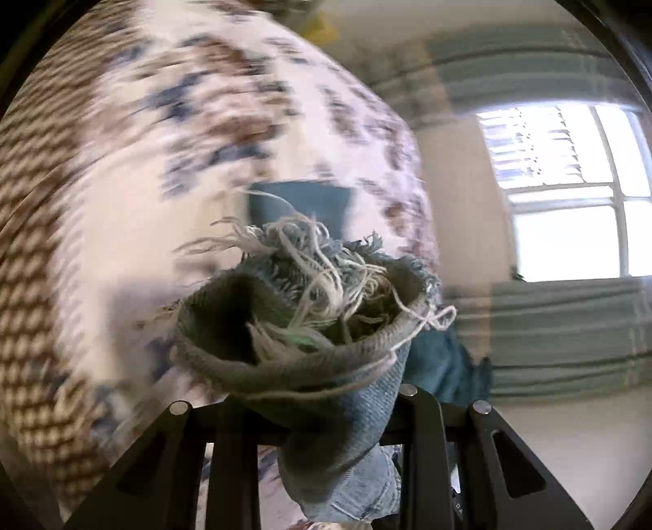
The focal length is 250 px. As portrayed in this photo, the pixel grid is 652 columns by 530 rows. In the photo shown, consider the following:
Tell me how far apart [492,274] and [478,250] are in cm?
19.1

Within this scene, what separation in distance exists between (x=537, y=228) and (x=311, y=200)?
1812mm

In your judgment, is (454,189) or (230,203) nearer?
(230,203)

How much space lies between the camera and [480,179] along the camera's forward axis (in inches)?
56.14

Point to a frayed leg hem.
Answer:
(309, 326)

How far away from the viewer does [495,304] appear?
4.577 ft

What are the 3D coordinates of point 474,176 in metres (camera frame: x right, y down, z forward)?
(1.027, -0.705, 1.443)

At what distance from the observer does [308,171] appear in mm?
604

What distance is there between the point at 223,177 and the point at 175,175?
0.096m

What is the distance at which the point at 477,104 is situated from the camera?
4.103 feet

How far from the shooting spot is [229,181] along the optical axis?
0.415 meters

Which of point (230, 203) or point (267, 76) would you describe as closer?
point (230, 203)

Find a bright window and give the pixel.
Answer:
[571, 183]

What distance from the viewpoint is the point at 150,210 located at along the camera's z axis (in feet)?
0.996

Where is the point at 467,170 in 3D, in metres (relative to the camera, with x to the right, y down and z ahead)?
(0.982, -0.756, 1.468)

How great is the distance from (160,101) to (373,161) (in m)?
0.819

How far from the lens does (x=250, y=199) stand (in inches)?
15.71

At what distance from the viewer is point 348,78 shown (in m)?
0.855

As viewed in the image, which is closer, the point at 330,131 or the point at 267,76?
the point at 267,76
